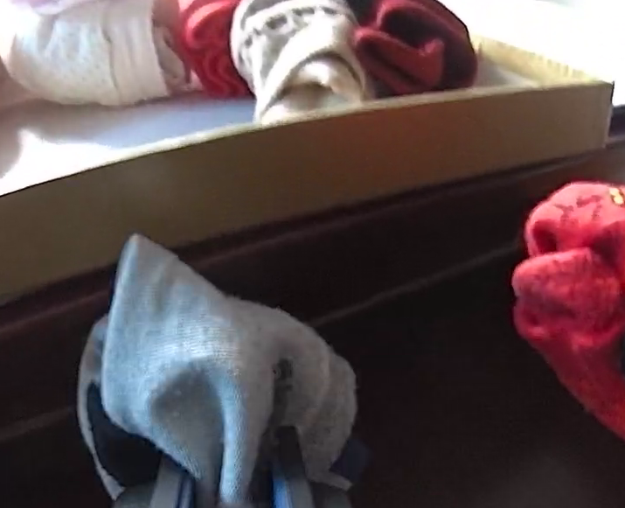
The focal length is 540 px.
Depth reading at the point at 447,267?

I'd say 19.6 centimetres.

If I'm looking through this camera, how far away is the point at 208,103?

24.9 centimetres.

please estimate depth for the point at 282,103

Approximately 18.3 centimetres.

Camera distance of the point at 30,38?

Depth: 23.2 centimetres.

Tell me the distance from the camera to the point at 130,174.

Somewhere near 12.6 centimetres.

